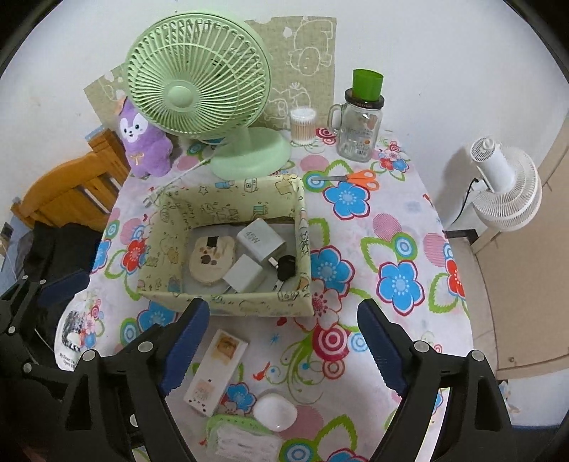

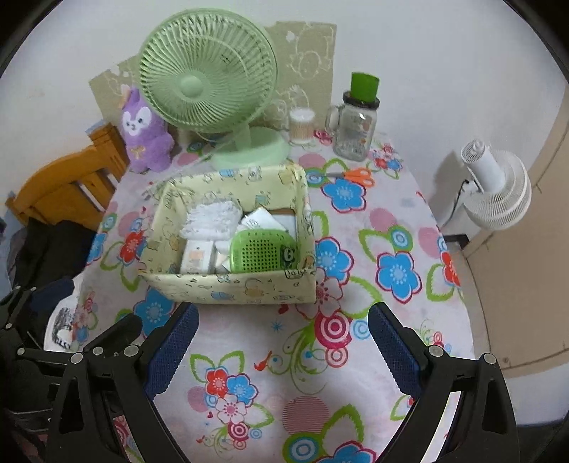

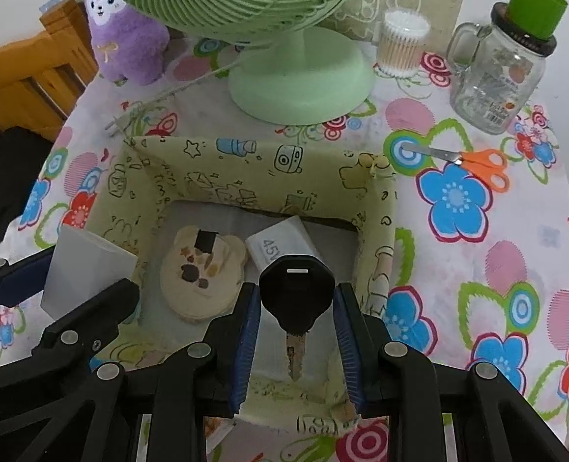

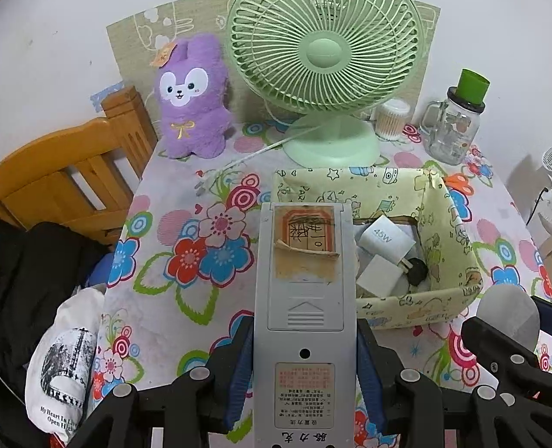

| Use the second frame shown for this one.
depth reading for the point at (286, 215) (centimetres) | 34.7 |
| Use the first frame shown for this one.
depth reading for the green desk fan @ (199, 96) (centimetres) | 20.9 |
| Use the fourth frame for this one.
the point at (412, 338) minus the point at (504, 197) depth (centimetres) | -12.0 |
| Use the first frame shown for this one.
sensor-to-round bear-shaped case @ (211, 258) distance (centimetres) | 31.0 |
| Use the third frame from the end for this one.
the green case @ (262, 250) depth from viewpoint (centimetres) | 27.4 |
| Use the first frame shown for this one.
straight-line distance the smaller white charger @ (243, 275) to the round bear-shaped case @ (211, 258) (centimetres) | 6.5 |
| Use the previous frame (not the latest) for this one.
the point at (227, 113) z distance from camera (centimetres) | 32.1 |
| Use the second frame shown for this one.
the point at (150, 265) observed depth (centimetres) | 22.7 |
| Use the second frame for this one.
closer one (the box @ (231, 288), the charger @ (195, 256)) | box |
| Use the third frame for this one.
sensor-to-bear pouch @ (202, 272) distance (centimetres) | 24.0 |
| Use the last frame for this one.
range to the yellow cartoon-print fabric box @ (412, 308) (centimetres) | 19.2 |
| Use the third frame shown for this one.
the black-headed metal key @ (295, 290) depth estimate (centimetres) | 12.1 |
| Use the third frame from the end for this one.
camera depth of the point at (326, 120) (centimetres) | 48.6 |
